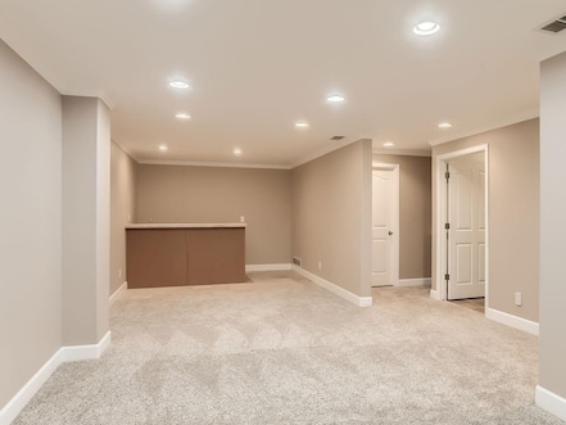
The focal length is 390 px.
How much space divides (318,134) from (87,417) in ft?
13.0

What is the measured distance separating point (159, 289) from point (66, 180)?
3.54 metres

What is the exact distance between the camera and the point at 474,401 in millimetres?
2515

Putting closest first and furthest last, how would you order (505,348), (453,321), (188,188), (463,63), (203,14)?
(203,14) → (463,63) → (505,348) → (453,321) → (188,188)

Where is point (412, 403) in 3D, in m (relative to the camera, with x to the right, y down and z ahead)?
(0.86, 1.26, 2.52)

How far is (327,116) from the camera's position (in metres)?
4.23

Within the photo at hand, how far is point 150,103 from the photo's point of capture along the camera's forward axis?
3.89 m

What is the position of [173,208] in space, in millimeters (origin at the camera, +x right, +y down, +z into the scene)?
(-2225, -79, 8360)

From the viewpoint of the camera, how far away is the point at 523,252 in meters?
4.06

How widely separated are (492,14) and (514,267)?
3132 millimetres

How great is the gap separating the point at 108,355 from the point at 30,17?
270cm

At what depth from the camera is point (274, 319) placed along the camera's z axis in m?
4.72

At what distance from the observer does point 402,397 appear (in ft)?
8.58

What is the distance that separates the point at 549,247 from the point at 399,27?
165 cm

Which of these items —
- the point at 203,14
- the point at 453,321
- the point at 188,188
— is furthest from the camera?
the point at 188,188

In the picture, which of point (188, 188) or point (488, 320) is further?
point (188, 188)

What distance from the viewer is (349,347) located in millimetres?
3660

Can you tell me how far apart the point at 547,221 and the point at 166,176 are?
7.24 m

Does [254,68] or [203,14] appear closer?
[203,14]

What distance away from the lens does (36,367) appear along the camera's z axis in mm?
2975

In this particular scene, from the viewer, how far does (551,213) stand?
2348 mm

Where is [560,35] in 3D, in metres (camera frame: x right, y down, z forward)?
(1.61, -1.03, 2.14)

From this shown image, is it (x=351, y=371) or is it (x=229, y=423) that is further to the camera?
(x=351, y=371)
